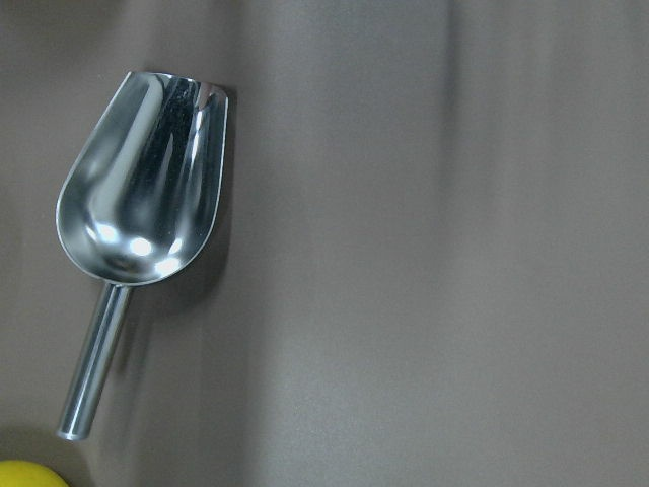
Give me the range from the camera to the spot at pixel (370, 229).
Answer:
~0.256 meters
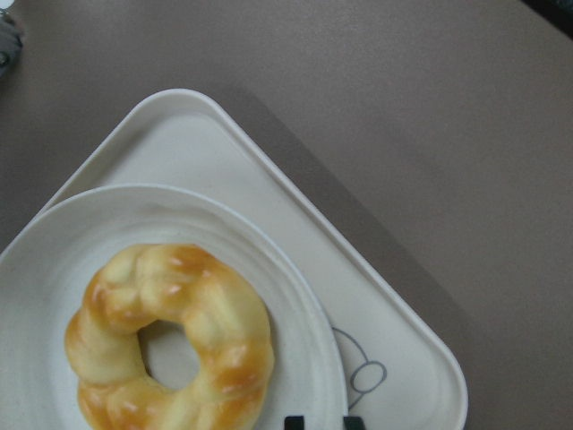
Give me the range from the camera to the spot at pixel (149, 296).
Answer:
~0.183 meters
